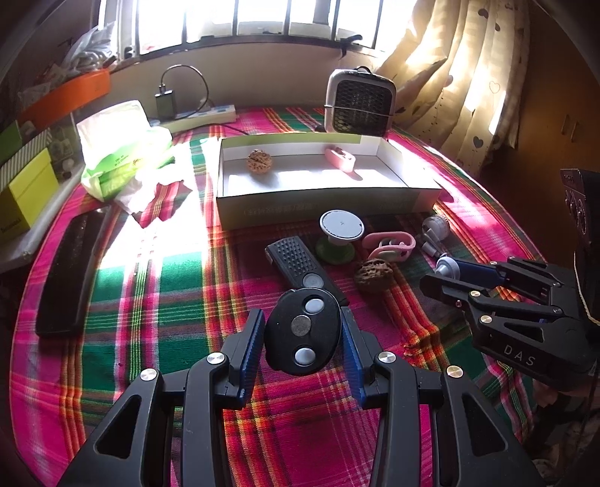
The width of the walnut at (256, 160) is 0.03 metres.
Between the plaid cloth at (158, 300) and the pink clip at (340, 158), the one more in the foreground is the plaid cloth.
